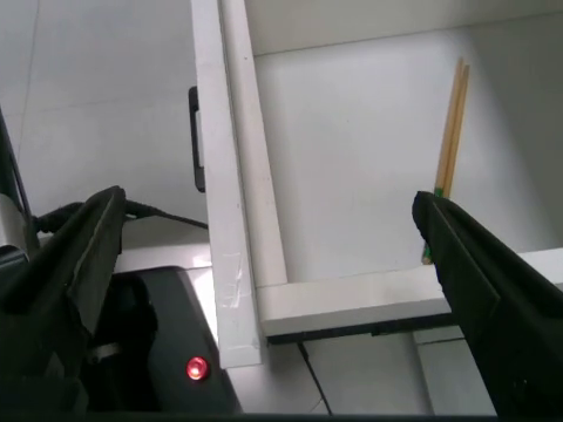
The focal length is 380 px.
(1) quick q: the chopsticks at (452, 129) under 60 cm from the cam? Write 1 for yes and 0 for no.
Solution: 1
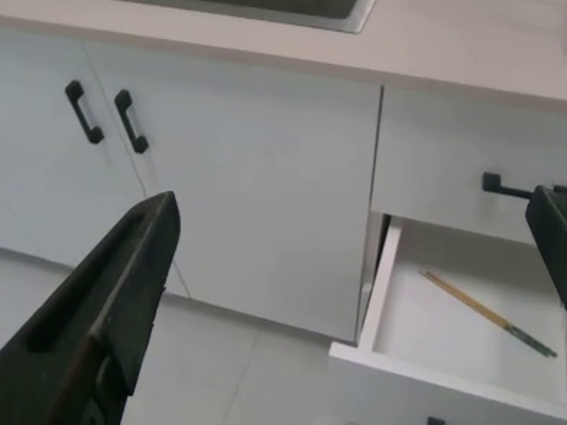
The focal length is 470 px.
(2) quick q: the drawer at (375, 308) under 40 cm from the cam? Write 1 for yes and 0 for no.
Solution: 0
